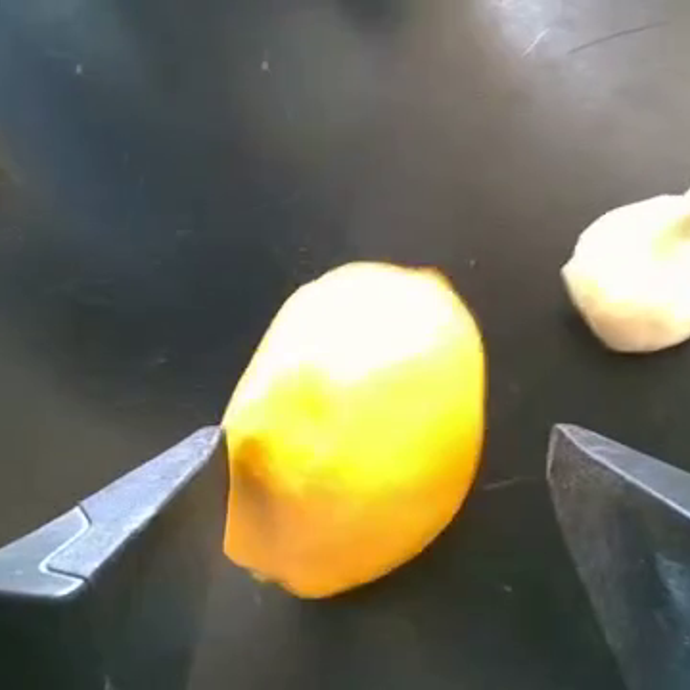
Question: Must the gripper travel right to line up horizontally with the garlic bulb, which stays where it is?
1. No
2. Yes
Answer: 2

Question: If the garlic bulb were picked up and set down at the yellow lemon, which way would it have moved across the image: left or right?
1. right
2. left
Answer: 2

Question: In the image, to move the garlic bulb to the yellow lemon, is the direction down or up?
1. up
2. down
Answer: 2

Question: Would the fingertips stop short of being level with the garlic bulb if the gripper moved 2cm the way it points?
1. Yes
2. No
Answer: 1

